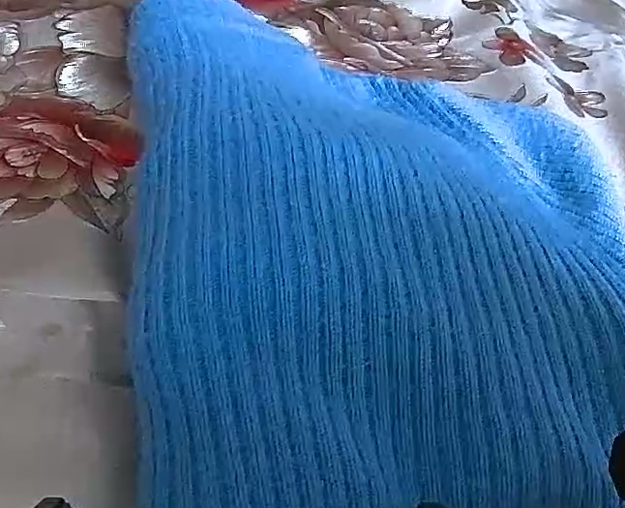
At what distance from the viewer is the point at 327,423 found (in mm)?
161

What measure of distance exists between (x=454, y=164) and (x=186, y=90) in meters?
0.093

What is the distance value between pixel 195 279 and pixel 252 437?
0.045 metres

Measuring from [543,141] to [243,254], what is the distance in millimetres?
160

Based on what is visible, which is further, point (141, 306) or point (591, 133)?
point (591, 133)

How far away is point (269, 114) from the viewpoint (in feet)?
0.753

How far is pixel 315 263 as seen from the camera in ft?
0.609

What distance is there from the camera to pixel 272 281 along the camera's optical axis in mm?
181

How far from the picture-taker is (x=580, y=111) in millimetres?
383

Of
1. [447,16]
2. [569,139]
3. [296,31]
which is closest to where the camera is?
[569,139]

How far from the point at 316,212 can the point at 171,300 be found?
48mm

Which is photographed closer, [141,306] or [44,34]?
[141,306]

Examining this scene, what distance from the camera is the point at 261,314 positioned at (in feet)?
0.573

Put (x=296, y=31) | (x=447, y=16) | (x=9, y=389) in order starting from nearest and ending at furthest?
(x=9, y=389) → (x=296, y=31) → (x=447, y=16)

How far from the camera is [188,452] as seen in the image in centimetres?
15.4

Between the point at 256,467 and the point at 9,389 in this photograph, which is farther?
the point at 9,389

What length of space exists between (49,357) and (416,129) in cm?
14.7

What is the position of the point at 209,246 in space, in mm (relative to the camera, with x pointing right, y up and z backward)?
(-27, 2, -186)

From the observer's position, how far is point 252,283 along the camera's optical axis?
0.588 feet

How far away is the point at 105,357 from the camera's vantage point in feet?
0.637

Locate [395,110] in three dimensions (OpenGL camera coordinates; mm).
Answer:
(33, 57, -280)

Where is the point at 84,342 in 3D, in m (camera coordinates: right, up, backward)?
(-0.064, -0.024, -0.196)

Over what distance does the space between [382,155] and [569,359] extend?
85 millimetres
